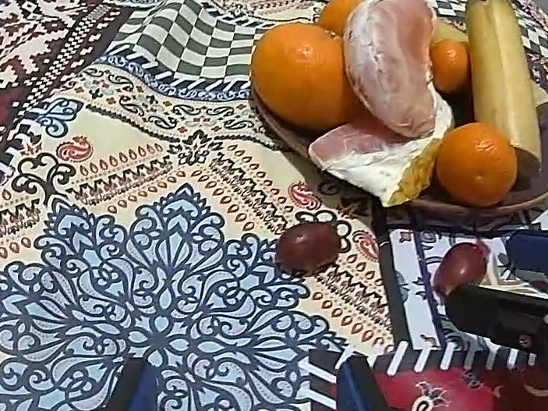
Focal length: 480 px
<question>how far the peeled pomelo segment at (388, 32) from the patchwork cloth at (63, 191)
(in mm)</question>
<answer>162 millimetres</answer>
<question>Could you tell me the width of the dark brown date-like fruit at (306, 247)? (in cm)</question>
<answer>2.6 centimetres</answer>
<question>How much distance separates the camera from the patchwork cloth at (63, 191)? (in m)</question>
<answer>0.192 metres</answer>
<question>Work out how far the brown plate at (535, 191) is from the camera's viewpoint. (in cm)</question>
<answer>21.3 centimetres</answer>
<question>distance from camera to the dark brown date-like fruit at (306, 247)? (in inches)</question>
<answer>7.4 inches</answer>
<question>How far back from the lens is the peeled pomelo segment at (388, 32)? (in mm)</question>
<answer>199 millimetres</answer>
